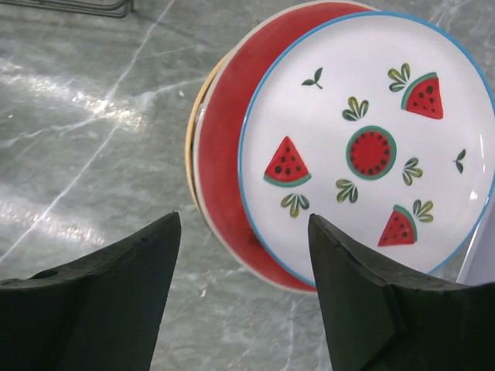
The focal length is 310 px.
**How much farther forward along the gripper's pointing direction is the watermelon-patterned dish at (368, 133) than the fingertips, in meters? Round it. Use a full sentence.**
In the pointing direction, the distance still to close between the jaws and the watermelon-patterned dish at (368, 133) is 0.10 meters.

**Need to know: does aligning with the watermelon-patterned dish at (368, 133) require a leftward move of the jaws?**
no

